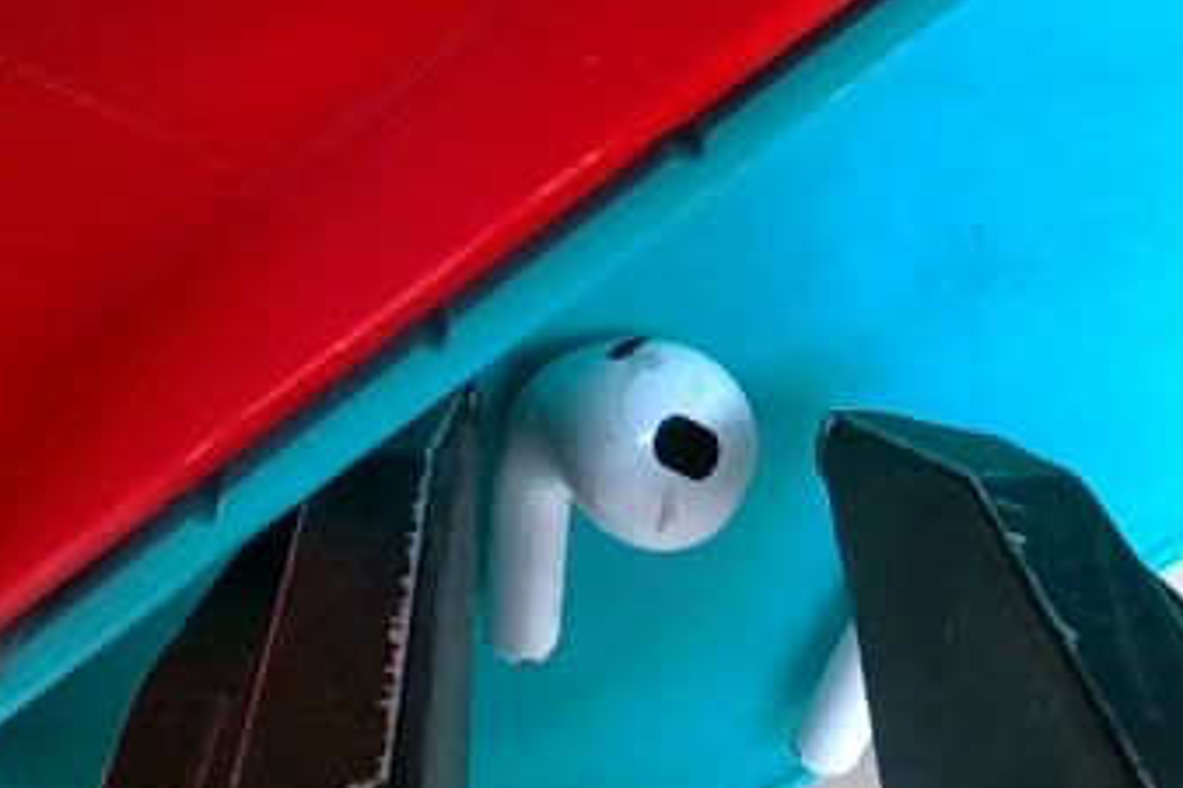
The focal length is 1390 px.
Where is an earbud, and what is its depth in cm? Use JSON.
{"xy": [635, 432], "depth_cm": 9.7}
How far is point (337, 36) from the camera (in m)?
0.09
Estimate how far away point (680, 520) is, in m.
0.10
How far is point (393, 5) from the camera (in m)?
0.09
